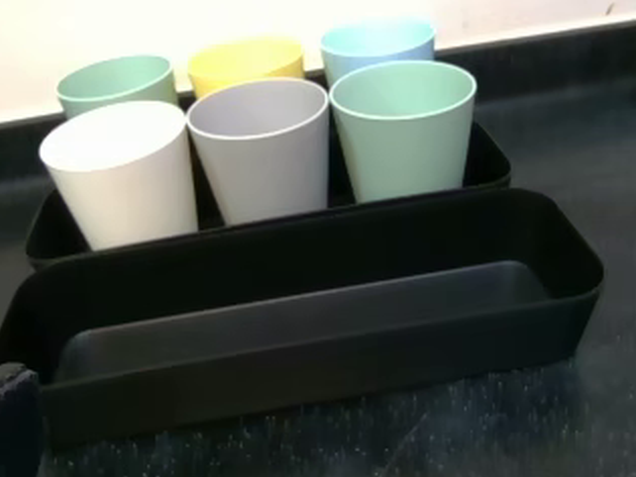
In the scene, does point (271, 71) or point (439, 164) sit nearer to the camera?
point (439, 164)

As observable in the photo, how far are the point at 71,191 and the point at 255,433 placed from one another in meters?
0.148

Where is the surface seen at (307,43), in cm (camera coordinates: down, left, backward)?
(-14.0, 0.7, -46.5)

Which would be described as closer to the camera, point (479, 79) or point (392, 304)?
point (392, 304)

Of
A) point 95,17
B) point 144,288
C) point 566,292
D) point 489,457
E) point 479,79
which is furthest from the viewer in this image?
point 479,79

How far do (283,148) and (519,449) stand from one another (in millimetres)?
170

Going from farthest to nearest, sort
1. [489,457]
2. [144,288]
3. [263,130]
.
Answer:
1. [263,130]
2. [144,288]
3. [489,457]

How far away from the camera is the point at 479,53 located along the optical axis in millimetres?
476

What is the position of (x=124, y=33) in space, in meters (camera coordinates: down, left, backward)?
(-0.141, 0.133, -0.443)

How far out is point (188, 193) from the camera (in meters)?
0.341

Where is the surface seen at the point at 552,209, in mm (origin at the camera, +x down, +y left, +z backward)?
(-14, -112, -312)

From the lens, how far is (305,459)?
0.875 ft

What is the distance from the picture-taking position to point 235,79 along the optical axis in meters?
0.385

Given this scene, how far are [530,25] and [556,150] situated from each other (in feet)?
0.345

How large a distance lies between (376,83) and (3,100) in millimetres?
280

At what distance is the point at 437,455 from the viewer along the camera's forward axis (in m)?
0.259

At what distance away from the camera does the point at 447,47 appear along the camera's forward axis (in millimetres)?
480

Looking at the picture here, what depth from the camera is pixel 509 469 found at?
25.0 centimetres

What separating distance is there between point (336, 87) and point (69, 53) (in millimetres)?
211

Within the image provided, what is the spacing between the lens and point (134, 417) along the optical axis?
276mm

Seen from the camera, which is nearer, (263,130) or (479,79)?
(263,130)

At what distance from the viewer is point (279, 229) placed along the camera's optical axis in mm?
323

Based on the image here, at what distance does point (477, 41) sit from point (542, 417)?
30.7 centimetres
